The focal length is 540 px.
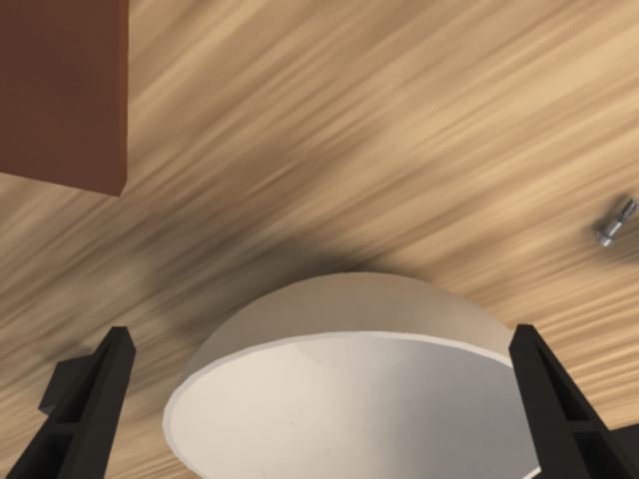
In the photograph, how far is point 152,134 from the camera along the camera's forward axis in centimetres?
18.1

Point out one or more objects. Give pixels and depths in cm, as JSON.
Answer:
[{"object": "bolt", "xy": [616, 224], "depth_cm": 19.6}, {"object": "bowl", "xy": [353, 387], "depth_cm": 28.1}]

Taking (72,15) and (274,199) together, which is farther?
(274,199)

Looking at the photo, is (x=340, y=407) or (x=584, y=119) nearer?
(x=584, y=119)

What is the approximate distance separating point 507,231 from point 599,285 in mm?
56

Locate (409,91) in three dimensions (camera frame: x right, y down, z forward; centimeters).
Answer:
(2.8, -4.6, 16.7)

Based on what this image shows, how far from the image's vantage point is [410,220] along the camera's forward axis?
20.5 cm

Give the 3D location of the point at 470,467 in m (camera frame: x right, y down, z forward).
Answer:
(0.072, 0.108, 0.256)

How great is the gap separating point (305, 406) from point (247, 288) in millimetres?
81

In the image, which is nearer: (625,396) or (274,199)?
(274,199)

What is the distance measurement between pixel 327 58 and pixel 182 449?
16.7 cm

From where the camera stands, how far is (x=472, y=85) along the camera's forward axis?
165 mm

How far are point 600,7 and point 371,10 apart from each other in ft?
0.205

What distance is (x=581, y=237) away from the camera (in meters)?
0.209

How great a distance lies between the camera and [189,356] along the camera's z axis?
0.277 m

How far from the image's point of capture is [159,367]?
0.285 m

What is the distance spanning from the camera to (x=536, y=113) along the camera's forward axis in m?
0.171

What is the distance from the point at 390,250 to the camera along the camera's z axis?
21.8 cm
